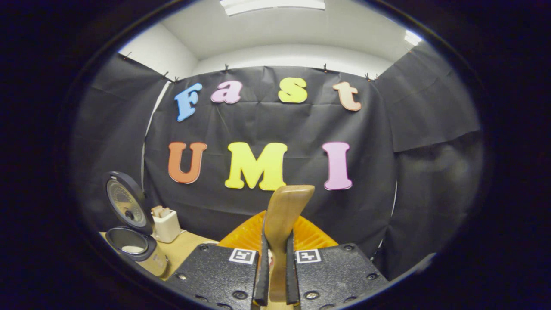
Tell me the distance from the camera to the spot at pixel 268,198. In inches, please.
29.4
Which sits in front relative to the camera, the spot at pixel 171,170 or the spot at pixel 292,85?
spot at pixel 171,170
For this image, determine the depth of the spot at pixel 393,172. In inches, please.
26.5
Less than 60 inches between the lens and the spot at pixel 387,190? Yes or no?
Yes.
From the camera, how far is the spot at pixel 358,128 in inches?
30.2
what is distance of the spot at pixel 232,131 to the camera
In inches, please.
33.2
